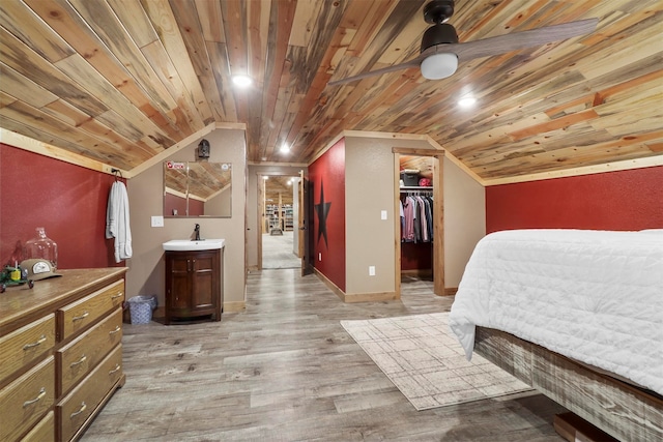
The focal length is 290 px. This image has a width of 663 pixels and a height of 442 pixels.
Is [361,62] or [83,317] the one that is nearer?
[83,317]

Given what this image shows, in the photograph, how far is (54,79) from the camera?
162cm

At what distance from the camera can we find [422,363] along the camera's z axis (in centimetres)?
230

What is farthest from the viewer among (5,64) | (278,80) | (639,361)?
(278,80)

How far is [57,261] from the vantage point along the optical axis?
88.4 inches

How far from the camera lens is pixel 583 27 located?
1347 mm

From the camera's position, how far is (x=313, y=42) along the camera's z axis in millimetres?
1963

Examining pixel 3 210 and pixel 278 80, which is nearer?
pixel 3 210

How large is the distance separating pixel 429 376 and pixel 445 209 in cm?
281

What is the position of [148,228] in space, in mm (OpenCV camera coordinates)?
(-2186, 87, 3479)

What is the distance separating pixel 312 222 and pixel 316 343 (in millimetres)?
3862

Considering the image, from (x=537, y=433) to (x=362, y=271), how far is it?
2.64 metres

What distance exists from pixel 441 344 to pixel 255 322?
194 cm

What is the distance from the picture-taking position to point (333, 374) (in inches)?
84.7

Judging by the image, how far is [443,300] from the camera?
4.08 meters

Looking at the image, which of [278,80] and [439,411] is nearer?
[439,411]

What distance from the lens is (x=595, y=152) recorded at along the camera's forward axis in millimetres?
2910

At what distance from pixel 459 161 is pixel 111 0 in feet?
13.9

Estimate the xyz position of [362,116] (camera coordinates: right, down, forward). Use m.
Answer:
(0.36, -1.24, 3.46)

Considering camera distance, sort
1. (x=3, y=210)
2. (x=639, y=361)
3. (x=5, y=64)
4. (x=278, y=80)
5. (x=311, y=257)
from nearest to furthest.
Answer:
(x=639, y=361), (x=5, y=64), (x=3, y=210), (x=278, y=80), (x=311, y=257)

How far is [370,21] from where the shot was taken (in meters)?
1.76

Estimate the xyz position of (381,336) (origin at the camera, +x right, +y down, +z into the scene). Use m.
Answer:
(0.49, 1.13, 2.83)

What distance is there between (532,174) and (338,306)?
10.0 feet
